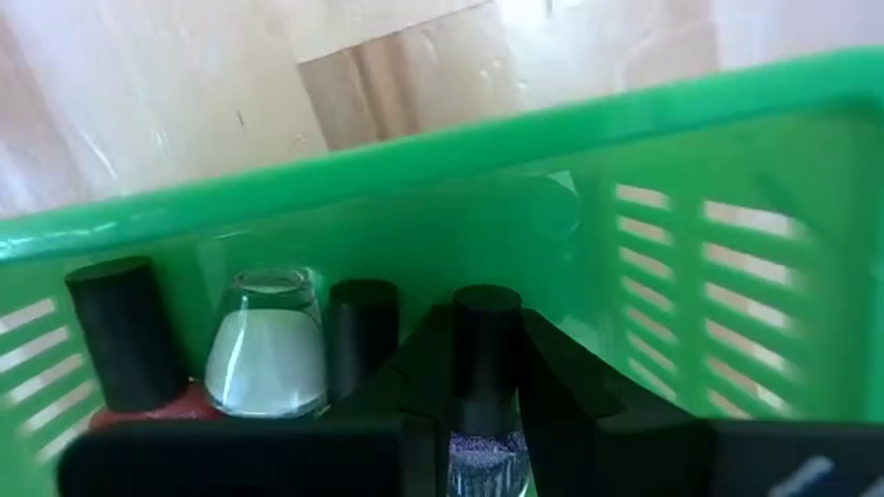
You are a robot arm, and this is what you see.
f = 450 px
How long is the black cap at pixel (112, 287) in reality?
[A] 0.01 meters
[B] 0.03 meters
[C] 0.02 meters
B
